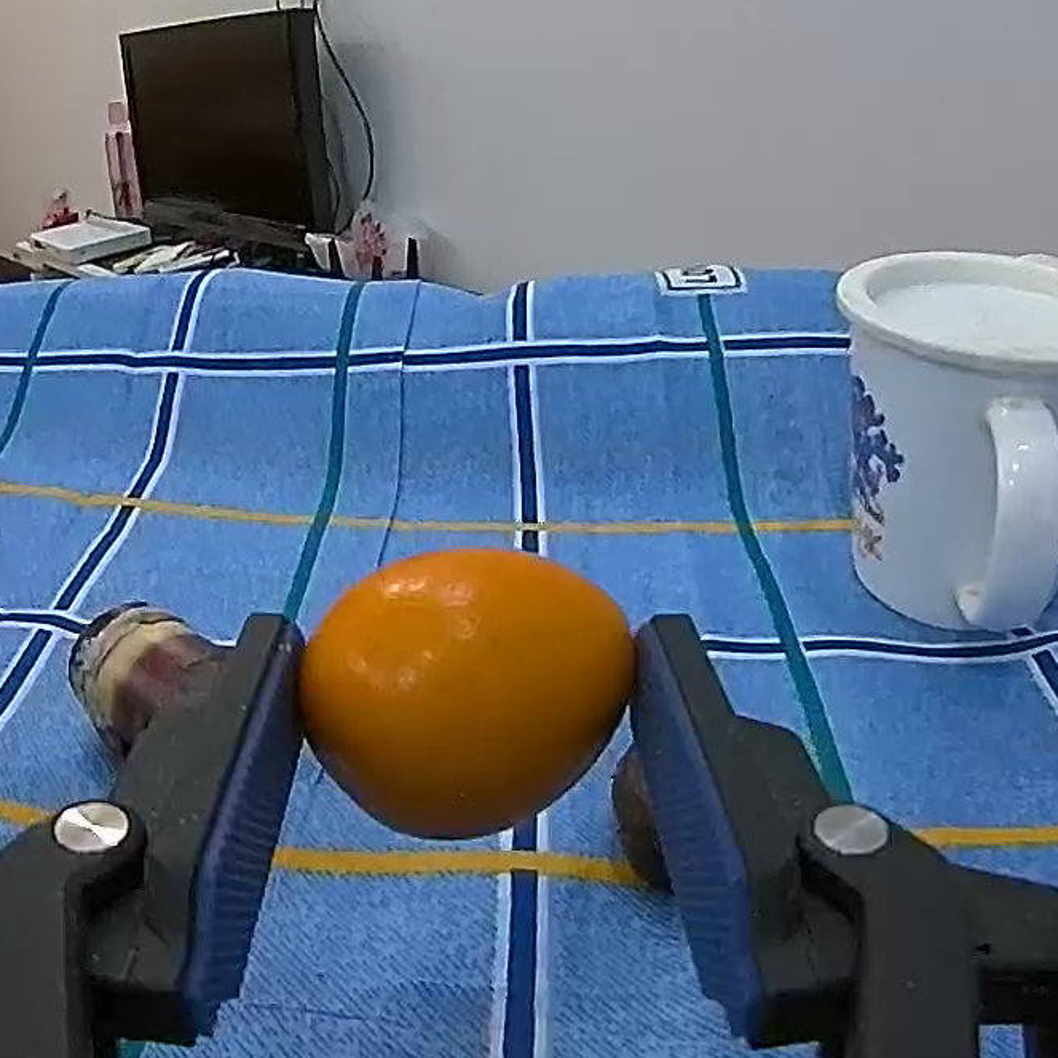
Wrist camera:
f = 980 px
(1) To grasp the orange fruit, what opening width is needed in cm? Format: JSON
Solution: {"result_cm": 3.6}
